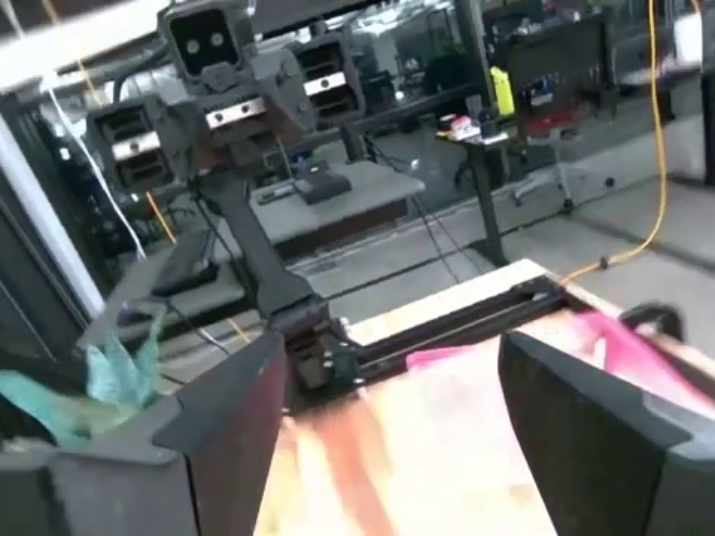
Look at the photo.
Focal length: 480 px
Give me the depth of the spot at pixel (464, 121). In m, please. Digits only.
2.64

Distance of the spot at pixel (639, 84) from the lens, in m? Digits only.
2.30

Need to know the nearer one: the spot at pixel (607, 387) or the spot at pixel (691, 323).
spot at pixel (607, 387)

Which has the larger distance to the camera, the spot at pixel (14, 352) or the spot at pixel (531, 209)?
spot at pixel (531, 209)

